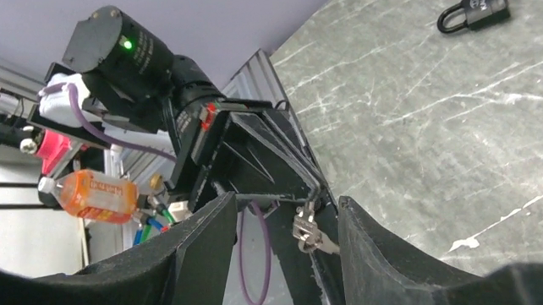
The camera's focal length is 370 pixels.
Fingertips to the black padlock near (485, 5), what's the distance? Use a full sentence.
From the end effector fingertips to the black padlock near (485, 5) it is 44.8 centimeters.
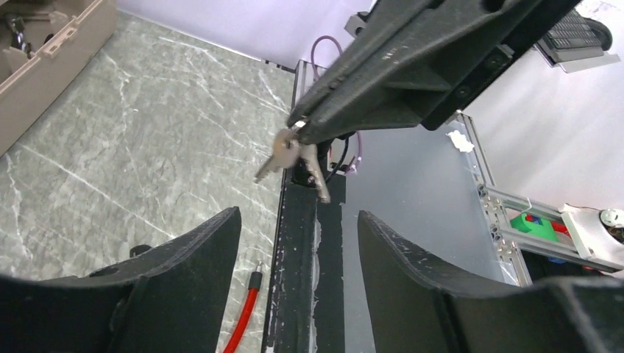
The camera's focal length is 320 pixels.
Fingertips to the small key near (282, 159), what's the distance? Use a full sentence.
From the end effector fingertips to the small key near (282, 159) it is 3.9 centimeters.
